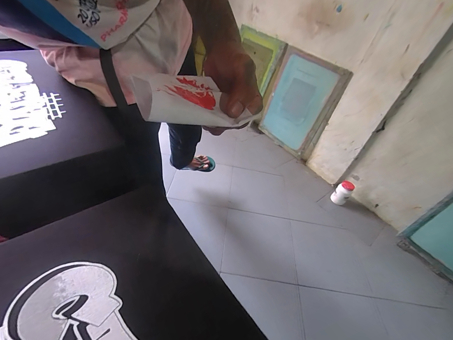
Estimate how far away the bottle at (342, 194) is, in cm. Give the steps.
Endpoints: (350, 181), (334, 204)
Actual span ≈ 19.3 cm
Span in the image = √((350 - 334)² + (204 - 181)²) = 28 px
Focal length ≈ 220 px
Distance from the camera = focal length × actual span / span in the image = 220 × 19.3 / 28 = 151.6 cm
